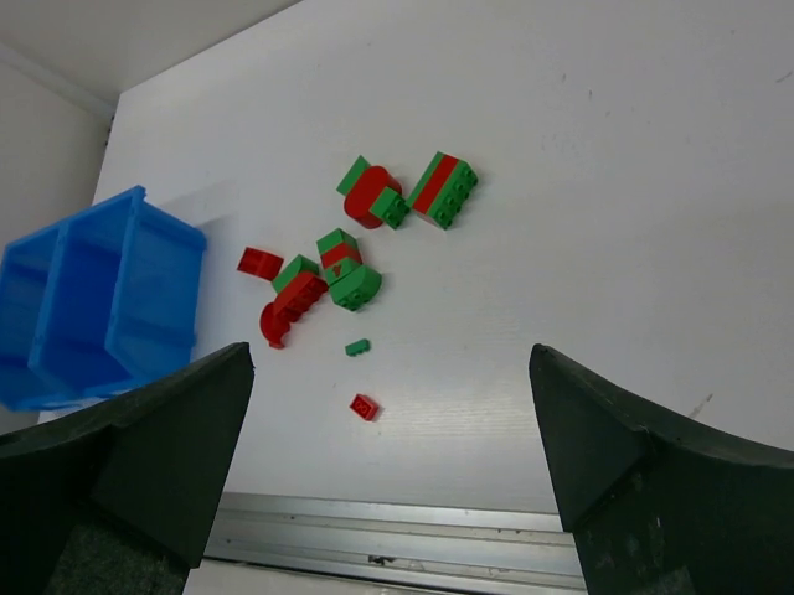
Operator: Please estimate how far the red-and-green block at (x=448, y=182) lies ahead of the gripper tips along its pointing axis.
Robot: 30.3 cm
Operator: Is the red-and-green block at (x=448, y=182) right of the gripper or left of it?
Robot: right
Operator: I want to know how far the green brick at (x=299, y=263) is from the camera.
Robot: 53.1 cm
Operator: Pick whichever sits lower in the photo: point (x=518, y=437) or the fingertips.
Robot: point (x=518, y=437)
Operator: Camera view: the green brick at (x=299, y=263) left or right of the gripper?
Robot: left
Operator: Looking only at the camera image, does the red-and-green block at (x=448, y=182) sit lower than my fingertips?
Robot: no
